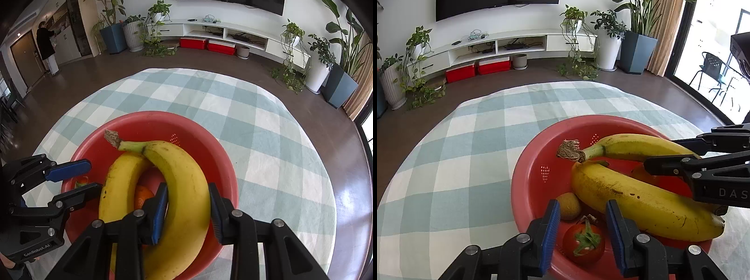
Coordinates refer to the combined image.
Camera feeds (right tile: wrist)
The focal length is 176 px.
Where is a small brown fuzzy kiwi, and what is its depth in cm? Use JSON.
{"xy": [569, 206], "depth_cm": 15.5}
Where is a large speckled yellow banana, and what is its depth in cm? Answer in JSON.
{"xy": [630, 200], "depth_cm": 12.2}
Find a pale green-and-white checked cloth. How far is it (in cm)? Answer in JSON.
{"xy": [460, 163], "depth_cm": 19.6}
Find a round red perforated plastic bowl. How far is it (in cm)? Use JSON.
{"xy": [531, 177], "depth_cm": 14.1}
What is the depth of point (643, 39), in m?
1.55
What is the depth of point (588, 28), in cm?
151.6
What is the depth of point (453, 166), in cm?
19.0
